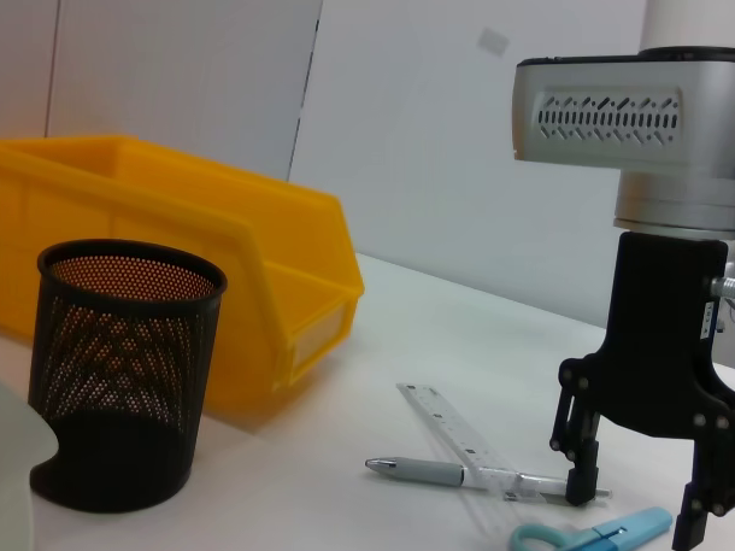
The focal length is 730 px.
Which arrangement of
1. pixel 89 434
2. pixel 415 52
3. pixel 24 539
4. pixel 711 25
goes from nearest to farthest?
pixel 24 539
pixel 711 25
pixel 89 434
pixel 415 52

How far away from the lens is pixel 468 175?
82.2 centimetres

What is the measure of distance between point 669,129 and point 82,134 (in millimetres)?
398

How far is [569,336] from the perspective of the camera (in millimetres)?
746

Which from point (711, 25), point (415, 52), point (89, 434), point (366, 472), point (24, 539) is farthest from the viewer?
point (415, 52)

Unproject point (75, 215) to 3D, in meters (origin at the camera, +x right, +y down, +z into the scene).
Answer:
(-0.171, -0.035, 0.430)

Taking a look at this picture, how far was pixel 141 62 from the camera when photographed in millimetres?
561

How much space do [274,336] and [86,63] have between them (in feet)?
0.82

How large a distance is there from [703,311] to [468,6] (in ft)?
1.84

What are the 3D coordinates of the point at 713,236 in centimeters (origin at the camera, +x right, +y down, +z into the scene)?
(13.9, -1.6, 29.9)

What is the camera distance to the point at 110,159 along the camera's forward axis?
1.800 ft

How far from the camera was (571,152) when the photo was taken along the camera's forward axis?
1.022 feet

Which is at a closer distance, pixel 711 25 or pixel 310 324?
pixel 711 25

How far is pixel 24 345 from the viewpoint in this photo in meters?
0.47

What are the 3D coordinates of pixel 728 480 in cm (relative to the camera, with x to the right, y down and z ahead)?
(15.1, 8.6, 31.1)

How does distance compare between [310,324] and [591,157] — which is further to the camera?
[310,324]

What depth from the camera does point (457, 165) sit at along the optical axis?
0.82 meters

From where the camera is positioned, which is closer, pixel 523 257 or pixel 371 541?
pixel 371 541

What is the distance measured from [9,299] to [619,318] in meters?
0.37

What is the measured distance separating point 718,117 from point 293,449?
0.899ft

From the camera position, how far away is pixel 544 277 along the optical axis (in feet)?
2.71

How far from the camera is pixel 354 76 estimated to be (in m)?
0.83

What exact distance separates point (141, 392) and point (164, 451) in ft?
0.12
